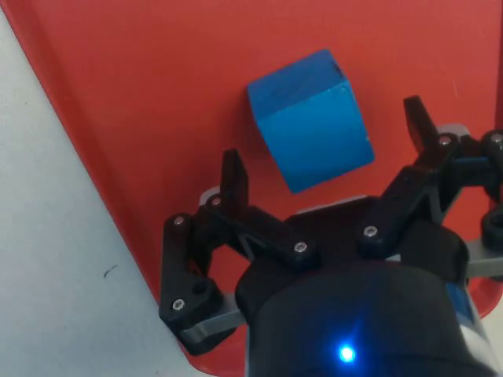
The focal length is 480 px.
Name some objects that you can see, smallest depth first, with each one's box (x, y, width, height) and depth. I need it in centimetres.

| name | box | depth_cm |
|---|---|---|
| blue cube | [248, 50, 126, 142] | 22.9 |
| red tray | [0, 0, 501, 298] | 27.0 |

